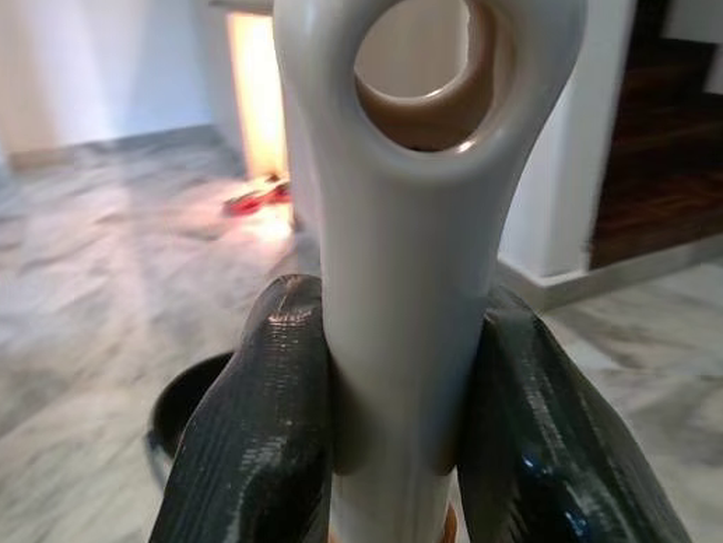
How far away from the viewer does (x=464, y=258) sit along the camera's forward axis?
0.062 m

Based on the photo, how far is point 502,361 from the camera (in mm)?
71

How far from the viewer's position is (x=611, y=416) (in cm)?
7.2

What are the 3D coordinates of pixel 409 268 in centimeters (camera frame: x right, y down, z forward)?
(0.5, 0.0, 6.1)

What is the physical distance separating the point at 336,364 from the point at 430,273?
19 mm

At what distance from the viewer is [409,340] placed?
0.217 feet

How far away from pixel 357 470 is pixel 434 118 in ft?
0.161

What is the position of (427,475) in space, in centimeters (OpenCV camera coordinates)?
(0.9, 2.9, 8.2)

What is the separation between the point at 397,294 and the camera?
0.206 feet

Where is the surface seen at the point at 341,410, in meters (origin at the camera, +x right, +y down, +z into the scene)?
(-0.002, 0.018, 0.075)

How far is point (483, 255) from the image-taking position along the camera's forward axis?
6.5 centimetres

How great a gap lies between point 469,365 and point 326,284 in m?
0.021

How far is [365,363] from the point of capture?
69mm

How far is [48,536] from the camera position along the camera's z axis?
3.106 feet

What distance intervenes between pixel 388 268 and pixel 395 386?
0.055 feet

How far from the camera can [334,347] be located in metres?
0.071
